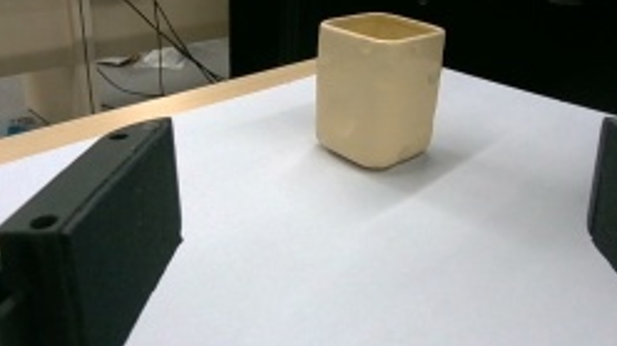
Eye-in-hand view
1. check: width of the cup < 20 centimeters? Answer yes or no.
yes
